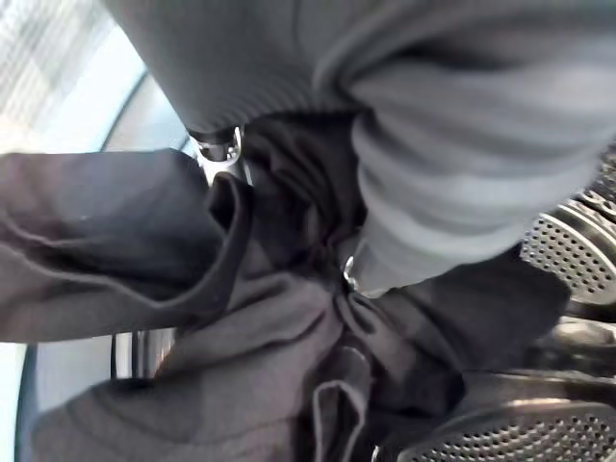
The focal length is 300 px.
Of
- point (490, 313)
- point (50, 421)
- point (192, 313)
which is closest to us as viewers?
point (50, 421)

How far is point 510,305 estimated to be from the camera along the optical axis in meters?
0.181

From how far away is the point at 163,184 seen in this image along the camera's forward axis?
0.146m

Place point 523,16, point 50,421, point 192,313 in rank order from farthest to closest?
point 192,313
point 50,421
point 523,16

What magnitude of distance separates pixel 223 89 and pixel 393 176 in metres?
0.047

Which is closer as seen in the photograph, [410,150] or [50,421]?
[410,150]

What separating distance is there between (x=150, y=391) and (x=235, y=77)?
0.097m

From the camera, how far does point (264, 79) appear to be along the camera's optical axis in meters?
0.069

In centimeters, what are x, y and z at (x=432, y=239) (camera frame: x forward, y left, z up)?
(6.6, -2.6, 0.2)

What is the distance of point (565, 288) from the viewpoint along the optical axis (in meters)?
0.212

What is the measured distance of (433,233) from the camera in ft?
0.214

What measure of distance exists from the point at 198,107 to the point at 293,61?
0.031m

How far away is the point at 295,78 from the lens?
0.217ft

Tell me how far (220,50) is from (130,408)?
3.99 inches

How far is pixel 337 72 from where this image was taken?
61 mm

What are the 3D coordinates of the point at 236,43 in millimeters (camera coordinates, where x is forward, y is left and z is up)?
(61, 16, 42)

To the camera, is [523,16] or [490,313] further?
[490,313]

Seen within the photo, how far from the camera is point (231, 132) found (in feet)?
0.323

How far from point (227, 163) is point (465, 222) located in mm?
86

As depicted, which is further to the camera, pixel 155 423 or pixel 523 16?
pixel 155 423

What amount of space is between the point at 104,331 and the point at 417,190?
5.71 inches

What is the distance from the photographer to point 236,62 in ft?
0.215

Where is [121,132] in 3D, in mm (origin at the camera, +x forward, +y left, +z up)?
(209, 134, 81)
